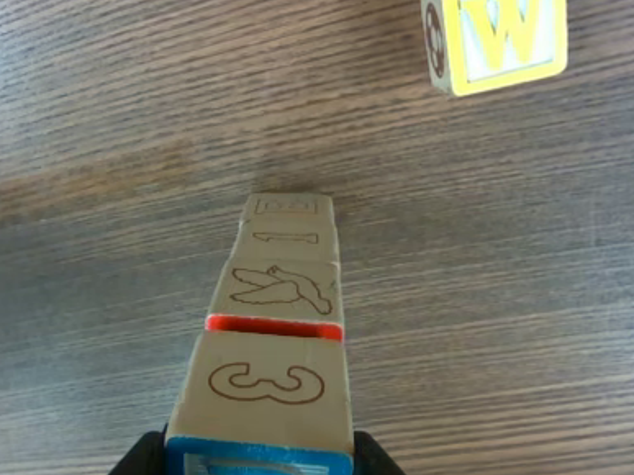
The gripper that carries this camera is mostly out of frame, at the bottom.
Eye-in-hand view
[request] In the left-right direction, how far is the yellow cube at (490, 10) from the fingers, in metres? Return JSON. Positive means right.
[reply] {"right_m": 0.060}
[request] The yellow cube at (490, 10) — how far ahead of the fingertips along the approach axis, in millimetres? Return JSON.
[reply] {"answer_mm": 81}
